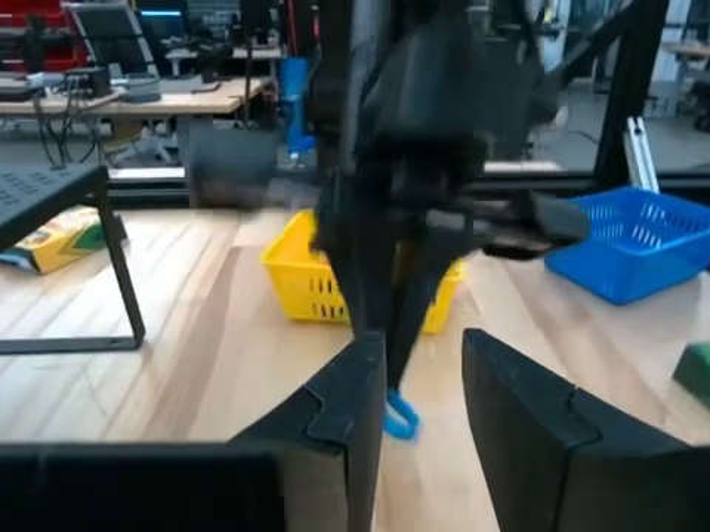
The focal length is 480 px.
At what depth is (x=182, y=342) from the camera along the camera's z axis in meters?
0.369

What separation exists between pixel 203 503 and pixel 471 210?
191 mm

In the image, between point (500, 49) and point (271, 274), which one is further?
point (271, 274)

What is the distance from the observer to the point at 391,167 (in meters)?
0.199

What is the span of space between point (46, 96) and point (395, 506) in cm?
207.6

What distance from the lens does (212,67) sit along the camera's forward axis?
2598mm

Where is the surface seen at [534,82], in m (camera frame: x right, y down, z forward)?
(0.062, -0.063, 0.160)

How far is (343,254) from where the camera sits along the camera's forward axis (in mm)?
218

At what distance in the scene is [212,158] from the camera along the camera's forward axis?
0.590 feet

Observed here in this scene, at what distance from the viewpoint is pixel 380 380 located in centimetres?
9.2

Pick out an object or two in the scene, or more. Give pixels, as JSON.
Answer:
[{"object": "band", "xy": [401, 418]}]

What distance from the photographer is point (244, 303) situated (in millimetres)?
416

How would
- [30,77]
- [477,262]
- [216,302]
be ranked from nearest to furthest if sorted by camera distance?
[216,302], [477,262], [30,77]

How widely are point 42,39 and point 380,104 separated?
288.6 cm

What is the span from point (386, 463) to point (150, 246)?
377 millimetres

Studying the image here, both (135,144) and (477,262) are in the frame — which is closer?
(477,262)

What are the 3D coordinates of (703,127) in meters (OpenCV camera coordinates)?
(2.945, -1.172, 3.857)

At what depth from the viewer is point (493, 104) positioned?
0.157 metres
